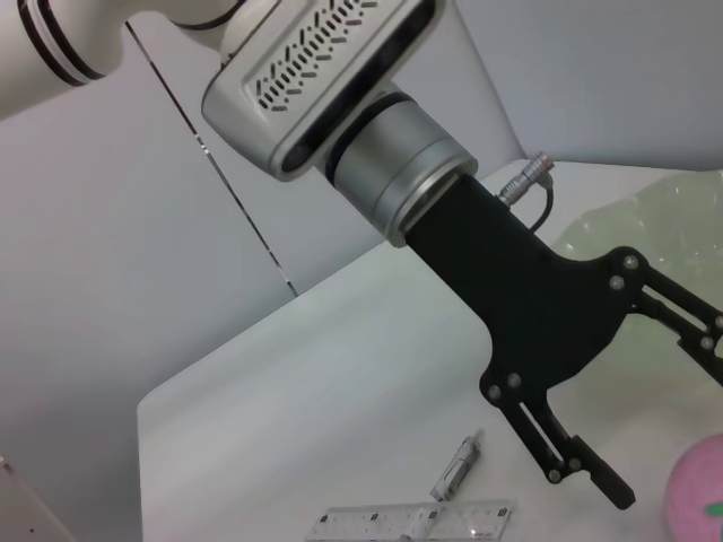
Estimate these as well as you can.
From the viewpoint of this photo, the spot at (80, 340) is 831 millimeters away.
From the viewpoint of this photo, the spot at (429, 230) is 307 millimeters away.
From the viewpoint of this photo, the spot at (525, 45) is 809 millimeters away.
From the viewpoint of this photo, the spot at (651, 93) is 679 millimeters away.
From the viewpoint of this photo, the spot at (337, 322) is 758 millimeters away.
